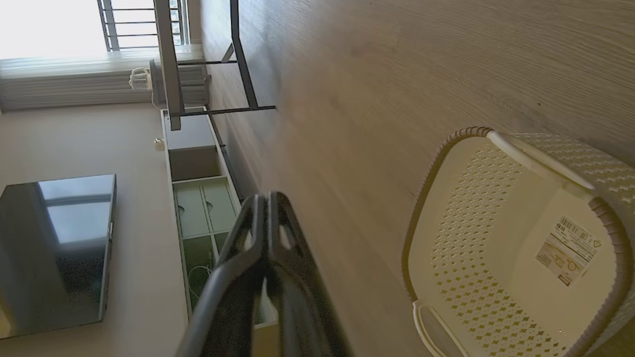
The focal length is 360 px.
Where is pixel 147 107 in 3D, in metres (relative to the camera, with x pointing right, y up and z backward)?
(-1.693, 0.703, -3.338)

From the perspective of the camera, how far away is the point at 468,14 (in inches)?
22.80

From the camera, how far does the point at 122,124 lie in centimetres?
303.7

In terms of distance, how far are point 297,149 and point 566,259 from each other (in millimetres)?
986

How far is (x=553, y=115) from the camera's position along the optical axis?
49.5cm

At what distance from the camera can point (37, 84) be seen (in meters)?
2.97

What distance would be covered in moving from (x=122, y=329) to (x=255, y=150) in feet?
3.59

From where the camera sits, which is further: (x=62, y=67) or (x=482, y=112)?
(x=62, y=67)

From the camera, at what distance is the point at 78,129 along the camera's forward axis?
2869 mm

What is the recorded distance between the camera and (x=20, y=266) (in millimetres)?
1653

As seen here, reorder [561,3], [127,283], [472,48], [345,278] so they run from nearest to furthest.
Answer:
[561,3]
[472,48]
[345,278]
[127,283]

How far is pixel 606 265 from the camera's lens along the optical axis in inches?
17.83

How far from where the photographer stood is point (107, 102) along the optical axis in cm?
331.1

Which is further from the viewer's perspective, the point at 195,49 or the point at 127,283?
the point at 195,49

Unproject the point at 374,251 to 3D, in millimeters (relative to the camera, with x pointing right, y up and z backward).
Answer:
(141, -183, -965)

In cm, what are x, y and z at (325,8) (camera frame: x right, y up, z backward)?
(2.4, 49.3, -101.6)

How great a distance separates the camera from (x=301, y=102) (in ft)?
4.23

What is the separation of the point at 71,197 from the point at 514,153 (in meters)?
2.46

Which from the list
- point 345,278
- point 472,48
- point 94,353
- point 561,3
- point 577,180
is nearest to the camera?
point 577,180

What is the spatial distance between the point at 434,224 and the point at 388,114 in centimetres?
36.8

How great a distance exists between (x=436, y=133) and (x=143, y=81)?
3.19m

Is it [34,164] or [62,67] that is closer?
[34,164]

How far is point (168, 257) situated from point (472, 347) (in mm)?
1807
